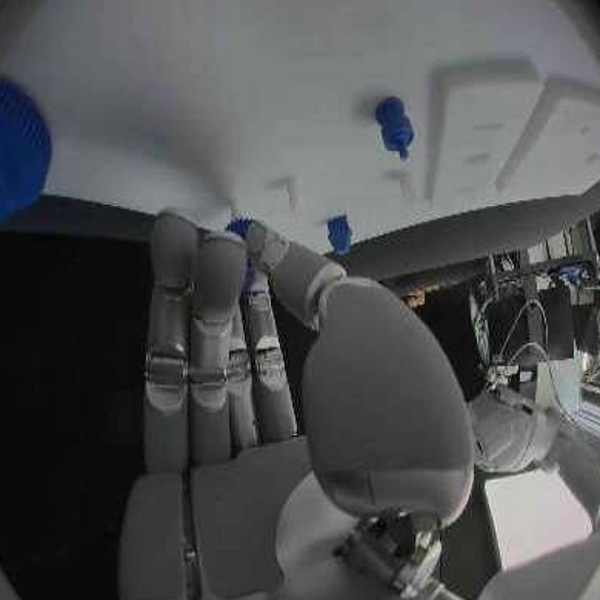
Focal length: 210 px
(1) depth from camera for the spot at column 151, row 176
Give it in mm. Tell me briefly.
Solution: Roughly 84 millimetres from the viewpoint.
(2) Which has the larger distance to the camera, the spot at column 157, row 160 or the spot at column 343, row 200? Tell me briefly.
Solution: Looks like the spot at column 343, row 200.
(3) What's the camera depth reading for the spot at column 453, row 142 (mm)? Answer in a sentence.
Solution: The camera is 82 millimetres from the spot at column 453, row 142.
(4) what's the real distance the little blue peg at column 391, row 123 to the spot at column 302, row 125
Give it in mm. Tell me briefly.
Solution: Approximately 39 millimetres.
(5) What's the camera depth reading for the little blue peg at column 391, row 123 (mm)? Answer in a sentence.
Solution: I'd estimate 71 millimetres.
